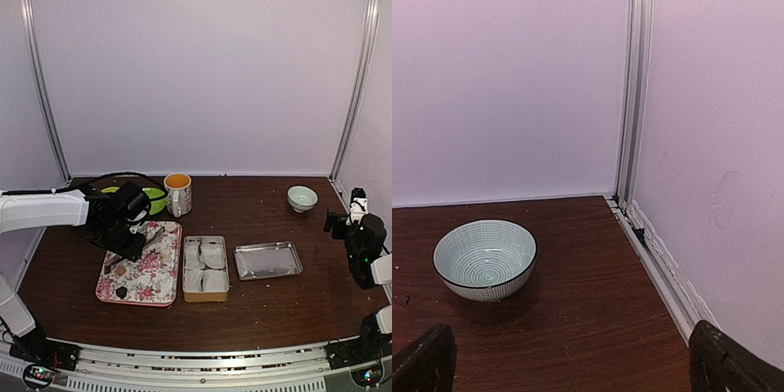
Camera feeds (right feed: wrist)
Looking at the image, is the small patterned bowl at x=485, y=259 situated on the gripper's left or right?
left

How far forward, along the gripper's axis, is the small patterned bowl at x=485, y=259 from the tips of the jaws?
18.8 centimetres

